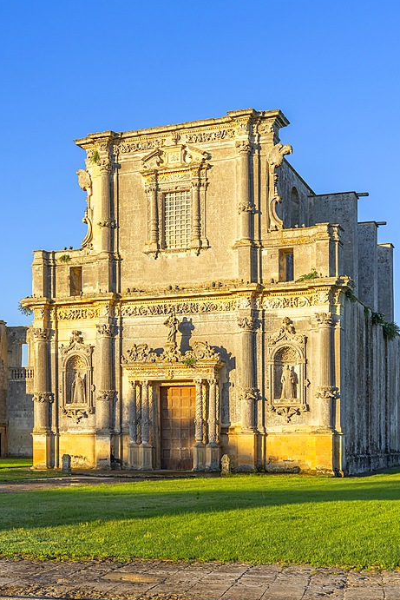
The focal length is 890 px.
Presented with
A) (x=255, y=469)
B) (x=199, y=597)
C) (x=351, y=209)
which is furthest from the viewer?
(x=351, y=209)

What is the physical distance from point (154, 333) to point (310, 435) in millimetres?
7041

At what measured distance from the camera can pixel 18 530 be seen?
13.6 metres

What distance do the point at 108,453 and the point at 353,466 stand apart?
9.10 metres

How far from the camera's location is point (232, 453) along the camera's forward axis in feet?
104

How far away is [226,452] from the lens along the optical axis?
3174 centimetres

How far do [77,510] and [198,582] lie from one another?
6964mm

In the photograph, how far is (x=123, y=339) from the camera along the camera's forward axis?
111ft

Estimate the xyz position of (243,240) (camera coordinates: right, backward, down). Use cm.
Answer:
(157, -3228, -214)

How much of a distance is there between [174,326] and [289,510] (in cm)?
1717

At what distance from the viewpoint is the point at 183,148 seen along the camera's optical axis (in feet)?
111

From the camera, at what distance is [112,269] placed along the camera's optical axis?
34.3m

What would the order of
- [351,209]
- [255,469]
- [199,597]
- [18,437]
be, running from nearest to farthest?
1. [199,597]
2. [255,469]
3. [351,209]
4. [18,437]

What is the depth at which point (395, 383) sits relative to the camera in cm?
4192

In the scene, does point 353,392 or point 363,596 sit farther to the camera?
point 353,392

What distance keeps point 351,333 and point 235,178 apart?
288 inches

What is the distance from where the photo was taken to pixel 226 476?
98.2 feet

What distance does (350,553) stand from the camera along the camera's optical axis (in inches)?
437

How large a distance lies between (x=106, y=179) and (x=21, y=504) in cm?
1866

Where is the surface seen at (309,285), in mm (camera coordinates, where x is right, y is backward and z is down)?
(3842, -31301, -516)

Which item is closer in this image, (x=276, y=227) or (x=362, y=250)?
(x=276, y=227)

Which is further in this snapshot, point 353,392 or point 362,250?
point 362,250

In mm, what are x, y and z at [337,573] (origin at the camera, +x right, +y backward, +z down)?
(1568, -10068, 3125)
